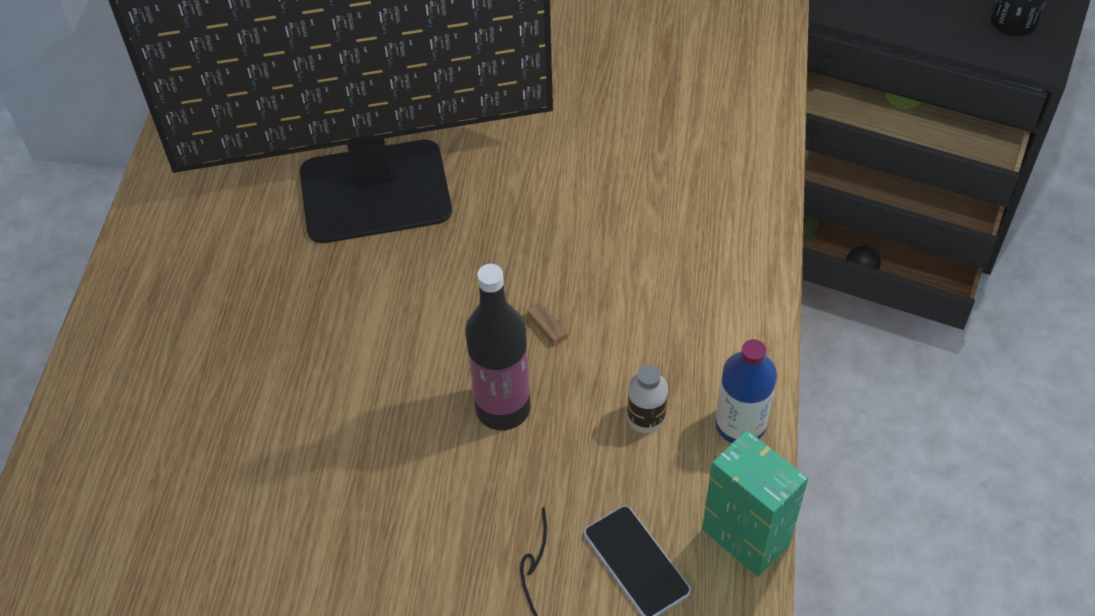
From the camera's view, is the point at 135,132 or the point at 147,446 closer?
the point at 147,446

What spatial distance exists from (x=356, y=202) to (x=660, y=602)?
0.78m

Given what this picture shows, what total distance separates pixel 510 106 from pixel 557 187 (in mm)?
161

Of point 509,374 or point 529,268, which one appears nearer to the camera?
point 509,374

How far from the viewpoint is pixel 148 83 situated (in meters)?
1.82

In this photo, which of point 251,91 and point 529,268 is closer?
point 251,91

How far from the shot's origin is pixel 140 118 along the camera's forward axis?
302.1cm

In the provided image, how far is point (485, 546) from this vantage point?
1.73 m

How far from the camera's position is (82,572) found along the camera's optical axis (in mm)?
1727

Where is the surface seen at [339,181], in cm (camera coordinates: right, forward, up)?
(-31.9, 208.6, 19.4)

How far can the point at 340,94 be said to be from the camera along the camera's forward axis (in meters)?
1.90

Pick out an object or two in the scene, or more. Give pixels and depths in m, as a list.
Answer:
- monitor (337, 91): 1.896 m
- box (752, 502): 1.581 m

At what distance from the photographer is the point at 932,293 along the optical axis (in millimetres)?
2497

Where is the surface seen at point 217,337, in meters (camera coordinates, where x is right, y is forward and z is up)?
(-0.470, 1.934, -0.042)

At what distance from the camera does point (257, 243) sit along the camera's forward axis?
6.668 ft

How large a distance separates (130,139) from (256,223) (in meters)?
1.06

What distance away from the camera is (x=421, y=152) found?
83.40 inches

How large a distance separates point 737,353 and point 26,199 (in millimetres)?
1857
